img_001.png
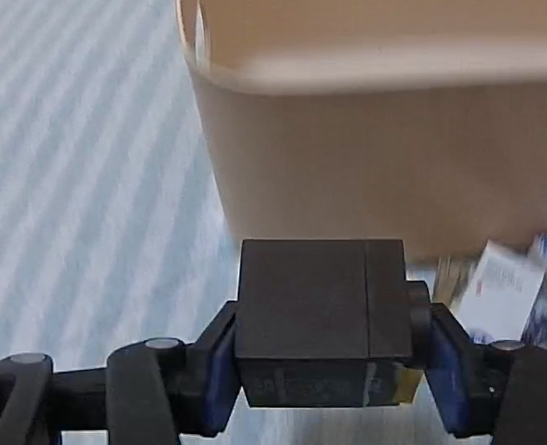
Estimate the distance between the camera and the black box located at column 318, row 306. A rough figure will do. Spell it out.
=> Thirteen centimetres.
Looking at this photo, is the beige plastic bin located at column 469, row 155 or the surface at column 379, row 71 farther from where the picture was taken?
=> The surface at column 379, row 71.
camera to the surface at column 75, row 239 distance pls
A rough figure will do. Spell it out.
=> Thirty-one centimetres.
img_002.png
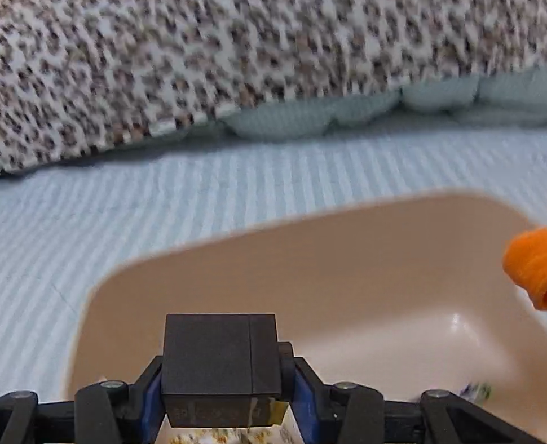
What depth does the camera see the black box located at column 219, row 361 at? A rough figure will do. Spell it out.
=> Twelve centimetres.
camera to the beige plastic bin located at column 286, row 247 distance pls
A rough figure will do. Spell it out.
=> Twenty-eight centimetres.
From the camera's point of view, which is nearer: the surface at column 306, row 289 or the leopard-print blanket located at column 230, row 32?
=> The surface at column 306, row 289.
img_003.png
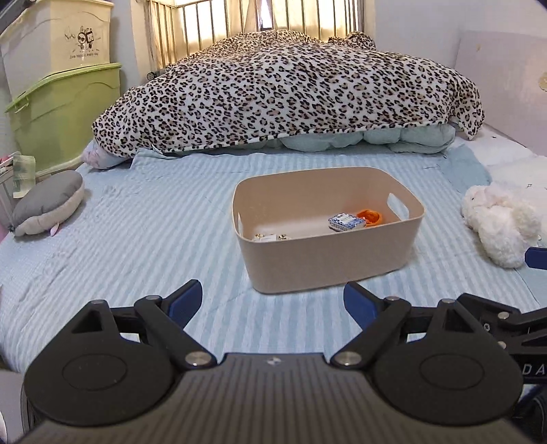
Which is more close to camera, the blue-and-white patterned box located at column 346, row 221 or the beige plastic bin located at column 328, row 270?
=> The beige plastic bin.
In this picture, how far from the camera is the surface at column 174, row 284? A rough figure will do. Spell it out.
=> Forty-one centimetres.
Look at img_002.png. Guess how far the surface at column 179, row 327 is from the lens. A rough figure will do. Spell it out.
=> Thirteen centimetres.
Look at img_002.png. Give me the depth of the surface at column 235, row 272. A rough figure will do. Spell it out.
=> Twenty-eight centimetres.
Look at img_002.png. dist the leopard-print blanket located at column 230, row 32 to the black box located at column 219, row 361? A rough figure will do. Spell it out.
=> Fifty-four centimetres.
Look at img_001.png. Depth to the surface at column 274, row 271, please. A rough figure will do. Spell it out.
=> Fourteen centimetres.
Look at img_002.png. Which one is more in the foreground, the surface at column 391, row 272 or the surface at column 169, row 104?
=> The surface at column 391, row 272.
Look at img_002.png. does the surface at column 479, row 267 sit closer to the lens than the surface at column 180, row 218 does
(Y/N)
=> Y.
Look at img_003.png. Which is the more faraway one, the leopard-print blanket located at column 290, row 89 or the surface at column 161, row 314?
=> The leopard-print blanket located at column 290, row 89.
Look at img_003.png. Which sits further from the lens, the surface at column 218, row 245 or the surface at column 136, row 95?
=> The surface at column 136, row 95.
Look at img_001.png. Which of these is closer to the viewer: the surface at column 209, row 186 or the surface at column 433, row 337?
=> The surface at column 433, row 337.
